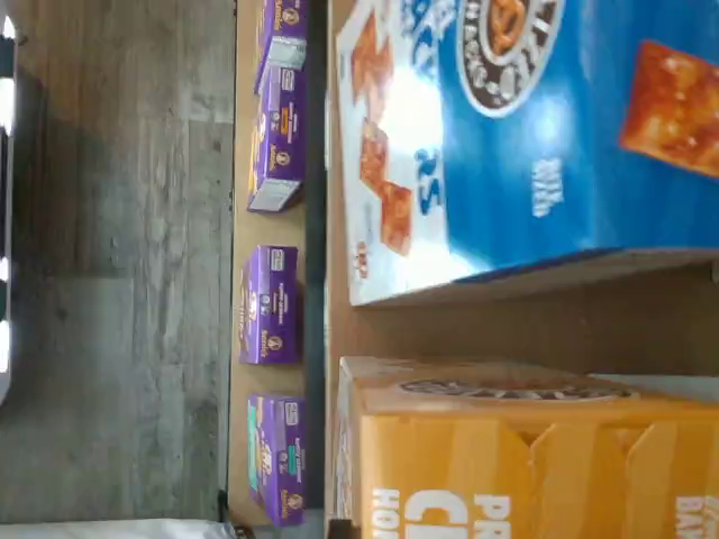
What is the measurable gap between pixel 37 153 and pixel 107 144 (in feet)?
0.314

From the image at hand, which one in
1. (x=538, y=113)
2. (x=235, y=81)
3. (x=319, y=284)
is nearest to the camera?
(x=538, y=113)

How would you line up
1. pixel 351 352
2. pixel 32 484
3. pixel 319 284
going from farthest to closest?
pixel 32 484
pixel 319 284
pixel 351 352

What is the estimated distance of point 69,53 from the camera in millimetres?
1016

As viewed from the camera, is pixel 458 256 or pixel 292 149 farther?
pixel 292 149

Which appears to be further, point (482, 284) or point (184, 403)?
point (184, 403)

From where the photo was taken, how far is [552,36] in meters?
0.162

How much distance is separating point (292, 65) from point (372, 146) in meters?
0.658

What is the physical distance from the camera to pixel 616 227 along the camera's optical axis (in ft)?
0.471

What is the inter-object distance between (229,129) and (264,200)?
21.3 centimetres

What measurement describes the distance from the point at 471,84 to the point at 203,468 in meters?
0.908

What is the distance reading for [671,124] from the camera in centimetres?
14.5

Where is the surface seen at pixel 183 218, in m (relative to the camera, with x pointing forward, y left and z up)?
(1.033, 0.282, 0.096)

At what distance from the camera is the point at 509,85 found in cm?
18.1

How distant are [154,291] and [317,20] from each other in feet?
2.292

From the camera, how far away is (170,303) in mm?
1014

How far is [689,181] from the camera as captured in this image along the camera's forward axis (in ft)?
0.476

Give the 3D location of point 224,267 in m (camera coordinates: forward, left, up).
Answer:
(1.041, 0.223, 0.021)

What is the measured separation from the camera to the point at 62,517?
37.12 inches

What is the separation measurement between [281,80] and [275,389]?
1.386 feet

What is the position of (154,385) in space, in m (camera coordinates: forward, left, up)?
(0.995, 0.314, -0.152)

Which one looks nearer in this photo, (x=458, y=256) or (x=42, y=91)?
(x=458, y=256)

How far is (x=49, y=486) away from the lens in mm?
943
